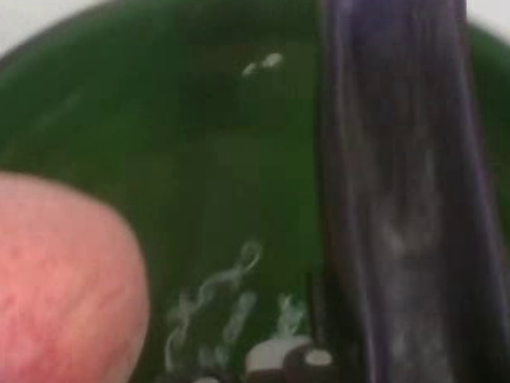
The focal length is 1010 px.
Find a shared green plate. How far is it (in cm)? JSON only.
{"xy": [168, 101], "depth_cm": 30.5}
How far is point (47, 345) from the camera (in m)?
0.223
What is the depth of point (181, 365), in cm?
28.1
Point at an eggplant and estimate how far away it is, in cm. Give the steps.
Location: (417, 265)
Opposite edges: (317, 128), (475, 108)
Apparent size = √((475 − 317)² + (128 − 108)²) = 159 px
Real size ≈ 2.8 cm
Distance = focal length × real size ÷ apparent size = 1010 × 2.8 ÷ 159 = 17.8 cm
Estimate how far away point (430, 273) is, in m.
0.166
